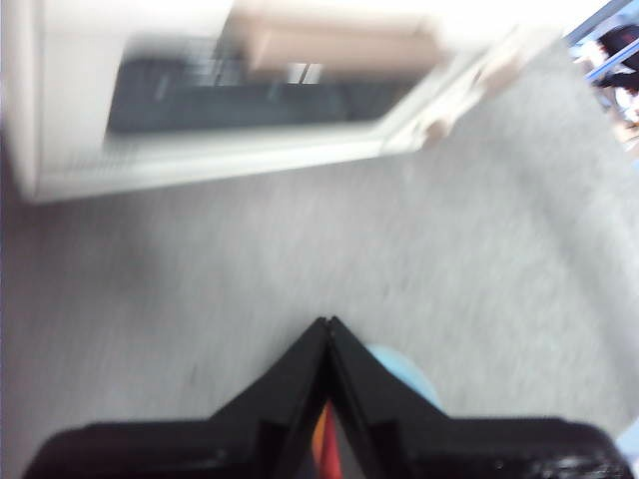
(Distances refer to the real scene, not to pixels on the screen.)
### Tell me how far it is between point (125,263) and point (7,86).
They're about 132mm apart.

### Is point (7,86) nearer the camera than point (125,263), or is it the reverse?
Point (7,86) is closer to the camera.

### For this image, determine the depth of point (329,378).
Depth: 114mm.

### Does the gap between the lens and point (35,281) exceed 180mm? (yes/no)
Yes.

